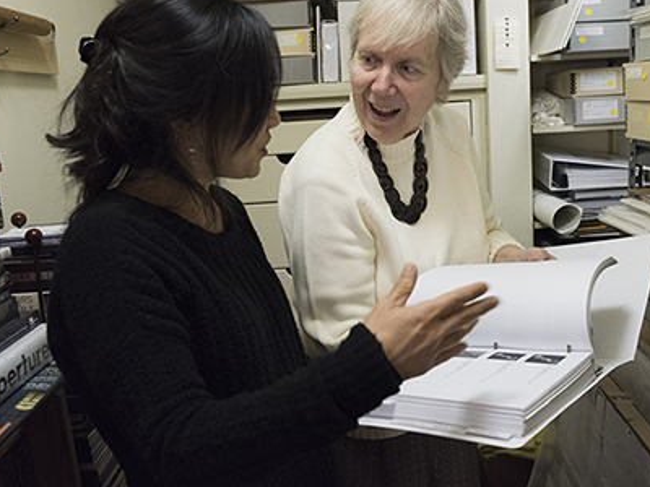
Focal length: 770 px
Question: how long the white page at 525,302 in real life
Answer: I'd put the white page at 525,302 at 26 cm.

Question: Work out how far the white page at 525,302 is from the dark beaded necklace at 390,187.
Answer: 36 cm

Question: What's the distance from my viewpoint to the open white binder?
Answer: Approximately 114 cm.

